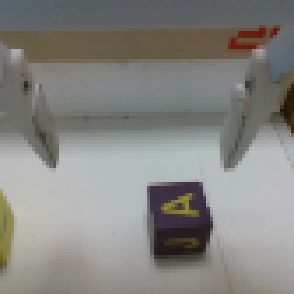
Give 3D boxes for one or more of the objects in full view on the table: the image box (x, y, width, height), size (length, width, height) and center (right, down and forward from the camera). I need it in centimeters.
1. purple letter cube: [147, 182, 67, 74], [3.7, 3.4, 3.5], [1.9, 4.8, 23.7] cm

